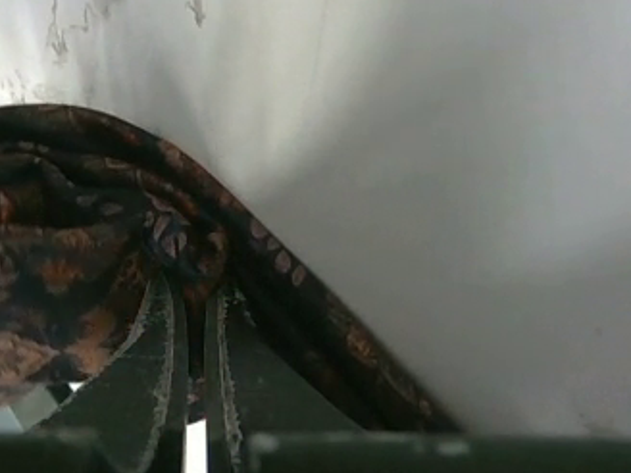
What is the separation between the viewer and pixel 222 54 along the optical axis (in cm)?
12.2

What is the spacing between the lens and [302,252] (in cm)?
13.0

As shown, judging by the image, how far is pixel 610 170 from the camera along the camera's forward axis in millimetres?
79

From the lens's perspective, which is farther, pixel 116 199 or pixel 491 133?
pixel 116 199

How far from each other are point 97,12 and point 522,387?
0.11 m

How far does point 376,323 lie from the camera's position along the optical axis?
0.12m

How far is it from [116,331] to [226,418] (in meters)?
0.07

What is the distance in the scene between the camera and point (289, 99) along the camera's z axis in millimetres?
113

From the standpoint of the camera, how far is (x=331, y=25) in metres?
0.10

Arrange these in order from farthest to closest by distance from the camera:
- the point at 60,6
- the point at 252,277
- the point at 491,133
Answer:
the point at 60,6 → the point at 252,277 → the point at 491,133

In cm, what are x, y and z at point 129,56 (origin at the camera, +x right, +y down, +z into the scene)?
(-3.7, -3.6, 14.6)

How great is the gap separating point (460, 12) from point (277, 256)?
6.1 cm

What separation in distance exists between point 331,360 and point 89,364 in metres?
0.05

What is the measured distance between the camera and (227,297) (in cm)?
13.1

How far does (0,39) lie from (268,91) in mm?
124

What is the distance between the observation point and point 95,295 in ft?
0.47

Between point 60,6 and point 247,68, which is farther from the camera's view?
point 60,6

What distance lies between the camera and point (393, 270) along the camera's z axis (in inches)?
4.44

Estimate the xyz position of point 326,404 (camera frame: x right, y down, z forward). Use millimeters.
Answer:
(1, 19, 88)

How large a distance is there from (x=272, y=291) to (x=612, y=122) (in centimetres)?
7.4

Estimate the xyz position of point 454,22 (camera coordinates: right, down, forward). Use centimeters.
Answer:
(1.5, -2.4, 8.4)

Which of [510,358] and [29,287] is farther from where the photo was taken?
[29,287]

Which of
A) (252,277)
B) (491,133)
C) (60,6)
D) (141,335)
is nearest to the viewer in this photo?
(491,133)
